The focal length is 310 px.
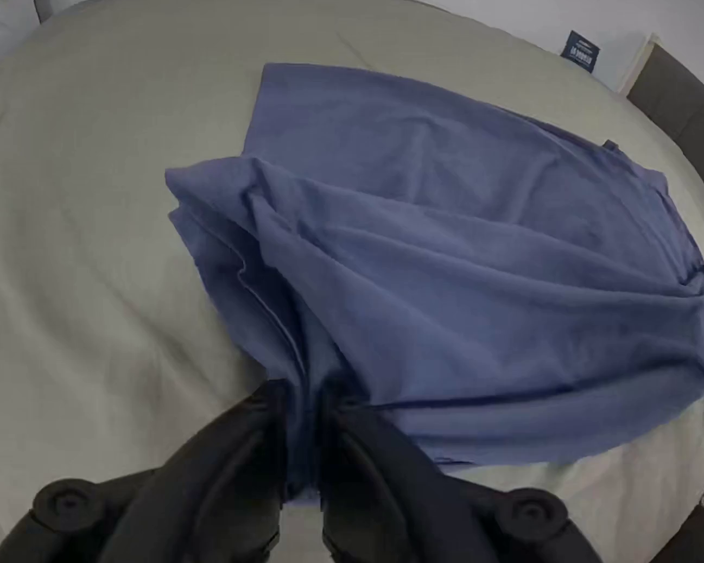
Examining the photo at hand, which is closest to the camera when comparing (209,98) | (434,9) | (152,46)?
(209,98)

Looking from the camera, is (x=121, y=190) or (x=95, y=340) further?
(x=121, y=190)

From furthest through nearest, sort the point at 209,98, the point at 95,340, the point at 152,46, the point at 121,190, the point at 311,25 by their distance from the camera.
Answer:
the point at 311,25 > the point at 152,46 > the point at 209,98 > the point at 121,190 > the point at 95,340

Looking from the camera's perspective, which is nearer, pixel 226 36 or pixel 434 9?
pixel 226 36

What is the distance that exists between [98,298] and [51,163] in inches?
5.60

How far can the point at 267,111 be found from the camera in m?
0.20

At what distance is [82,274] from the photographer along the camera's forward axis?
121mm

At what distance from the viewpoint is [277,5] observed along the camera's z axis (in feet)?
1.27

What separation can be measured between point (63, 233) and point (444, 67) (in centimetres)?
43.1

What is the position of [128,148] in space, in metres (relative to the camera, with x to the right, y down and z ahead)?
(-0.154, -0.093, 0.163)

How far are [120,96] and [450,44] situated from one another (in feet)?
1.61

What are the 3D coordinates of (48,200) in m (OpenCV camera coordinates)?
(-0.203, -0.052, 0.132)

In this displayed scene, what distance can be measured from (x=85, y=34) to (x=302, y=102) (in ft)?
1.65

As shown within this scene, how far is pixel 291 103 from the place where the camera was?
8.12 inches

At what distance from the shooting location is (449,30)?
0.47 metres

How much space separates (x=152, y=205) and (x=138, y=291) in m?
0.06

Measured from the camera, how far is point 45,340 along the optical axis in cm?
10.2

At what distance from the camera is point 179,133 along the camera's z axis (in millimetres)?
177

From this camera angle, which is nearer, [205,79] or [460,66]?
[205,79]

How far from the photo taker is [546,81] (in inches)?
17.34

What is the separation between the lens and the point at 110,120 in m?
0.17

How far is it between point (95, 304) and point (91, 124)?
17.4 centimetres

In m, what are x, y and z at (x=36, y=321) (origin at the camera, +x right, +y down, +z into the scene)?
(-0.164, 0.026, 0.103)
